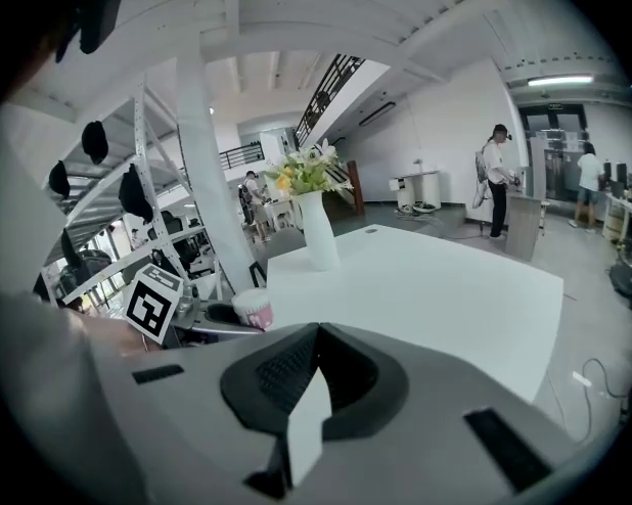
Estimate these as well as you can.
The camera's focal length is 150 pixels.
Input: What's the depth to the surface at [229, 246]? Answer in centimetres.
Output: From the viewpoint of this photo, the surface at [229, 246] is 106 centimetres away.
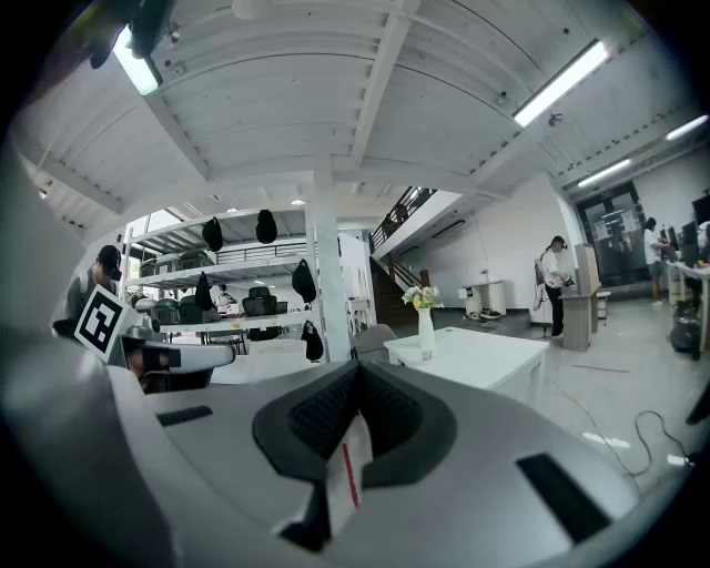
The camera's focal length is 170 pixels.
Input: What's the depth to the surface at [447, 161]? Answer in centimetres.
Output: From the viewpoint of this photo, the surface at [447, 161] is 203 centimetres away.
